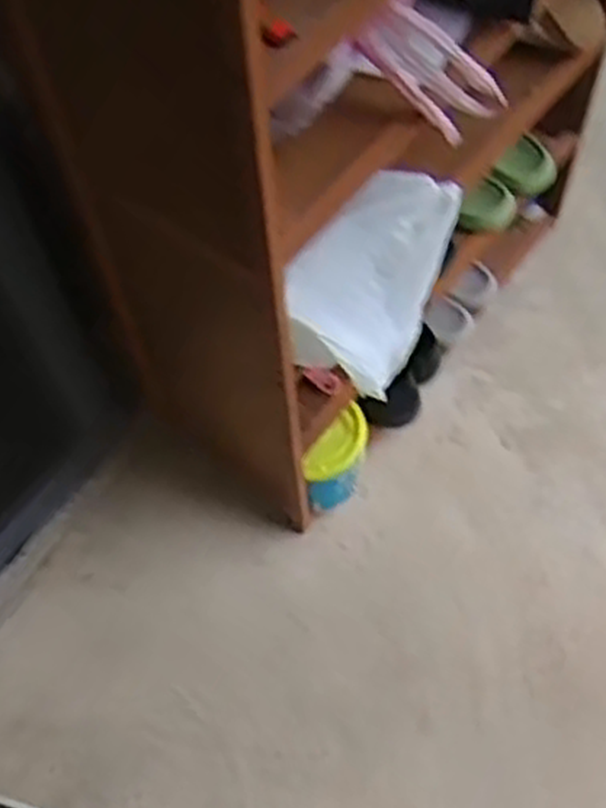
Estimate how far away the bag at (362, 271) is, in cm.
102.3
